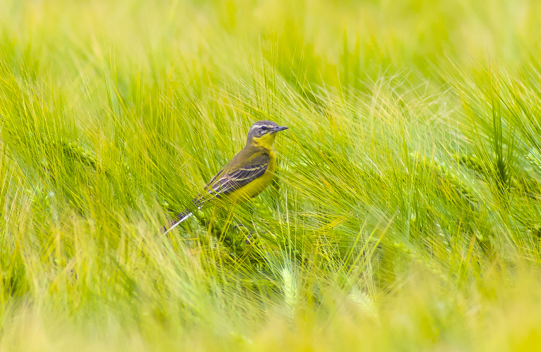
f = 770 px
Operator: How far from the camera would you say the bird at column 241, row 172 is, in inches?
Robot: Close to 16.8in.
